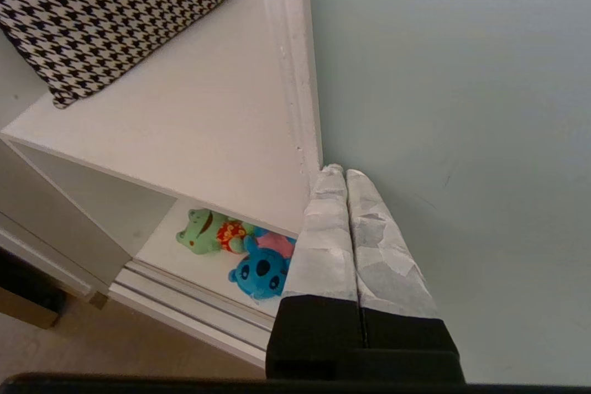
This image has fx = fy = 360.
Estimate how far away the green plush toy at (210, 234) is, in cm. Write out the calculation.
True size ≈ 15.4 cm
Endpoints: (187, 226), (244, 247)
Apparent size = sqrt((244 - 187)^2 + (247 - 226)^2) = 61 px
Depth = focal length * true size / apparent size = 360 * 15.4 / 61 = 90.9 cm
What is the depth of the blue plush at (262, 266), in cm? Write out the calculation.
True size ≈ 11.4 cm
Endpoints: (249, 295), (270, 249)
Apparent size = sqrt((270 - 249)^2 + (295 - 249)^2) = 51 px
Depth = focal length * true size / apparent size = 360 * 11.4 / 51 = 80.5 cm
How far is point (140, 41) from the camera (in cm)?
62.3
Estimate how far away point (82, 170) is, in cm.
72.8
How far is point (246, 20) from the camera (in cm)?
68.4
